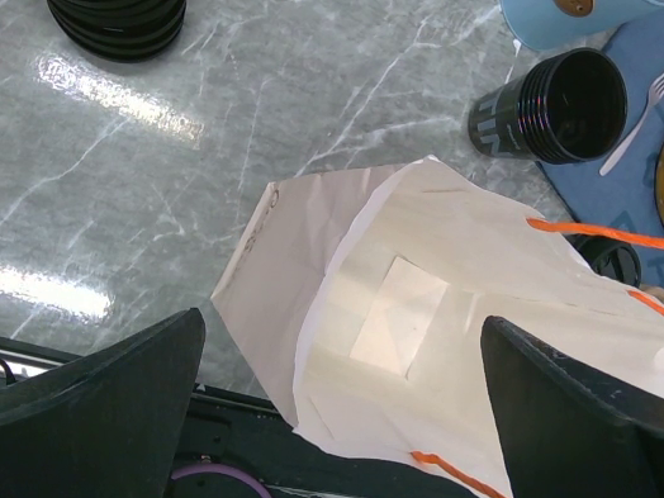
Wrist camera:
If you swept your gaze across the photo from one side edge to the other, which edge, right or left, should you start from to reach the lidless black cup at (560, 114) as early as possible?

Right

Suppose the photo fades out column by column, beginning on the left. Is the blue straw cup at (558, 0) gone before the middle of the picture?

No

